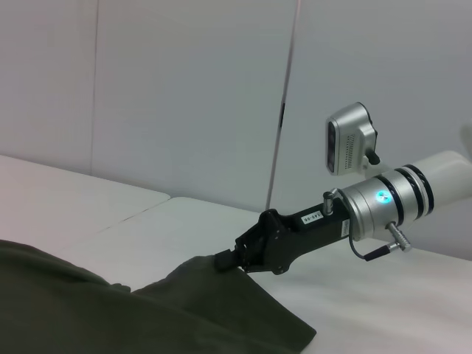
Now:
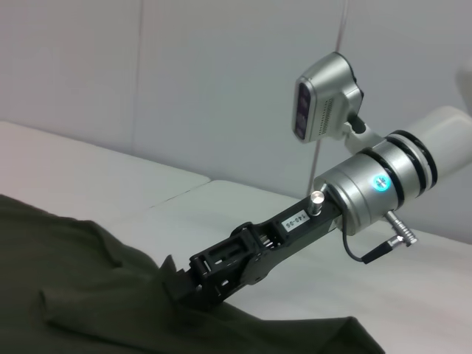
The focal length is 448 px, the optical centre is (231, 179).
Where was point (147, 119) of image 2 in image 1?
[104, 139]
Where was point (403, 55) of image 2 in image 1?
[350, 70]
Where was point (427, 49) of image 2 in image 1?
[372, 64]
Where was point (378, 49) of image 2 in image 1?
[327, 64]
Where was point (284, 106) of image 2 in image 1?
[240, 122]
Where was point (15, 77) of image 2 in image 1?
out of view
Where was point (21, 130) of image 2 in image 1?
out of view
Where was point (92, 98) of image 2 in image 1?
[47, 119]
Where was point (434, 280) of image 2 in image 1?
[387, 287]
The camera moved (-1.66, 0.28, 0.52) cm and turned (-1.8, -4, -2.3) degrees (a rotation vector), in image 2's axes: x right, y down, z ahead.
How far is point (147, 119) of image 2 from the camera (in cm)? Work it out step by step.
Same point in image 1: (104, 139)
Lens distortion: small
Without the rotation = (104, 139) rotated by (1.8, 4, 2.3) degrees = (139, 121)
Disparity in x = 139 − 147 = -8 px, too small to triangulate
Estimated depth ≈ 92.4 cm
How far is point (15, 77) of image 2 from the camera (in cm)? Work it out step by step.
Same point in image 1: out of view, so can't triangulate
Estimated depth ≈ 102.3 cm
